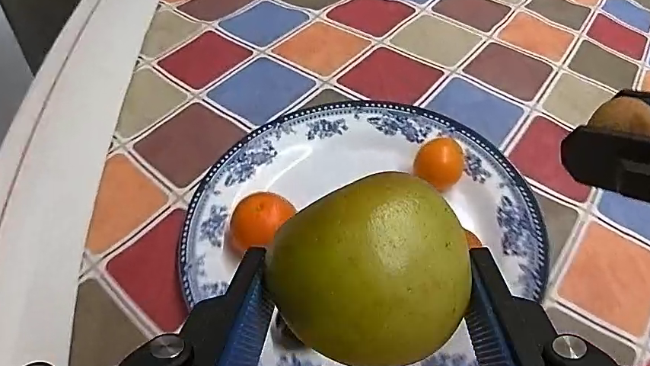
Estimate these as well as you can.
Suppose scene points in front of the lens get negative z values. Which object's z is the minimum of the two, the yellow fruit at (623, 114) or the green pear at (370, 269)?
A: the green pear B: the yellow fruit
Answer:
B: the yellow fruit
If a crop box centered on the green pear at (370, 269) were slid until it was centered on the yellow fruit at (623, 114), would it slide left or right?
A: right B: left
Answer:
A: right
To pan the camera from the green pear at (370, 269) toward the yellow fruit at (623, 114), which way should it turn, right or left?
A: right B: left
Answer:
A: right
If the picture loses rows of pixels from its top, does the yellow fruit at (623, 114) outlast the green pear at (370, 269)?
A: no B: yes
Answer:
A: no
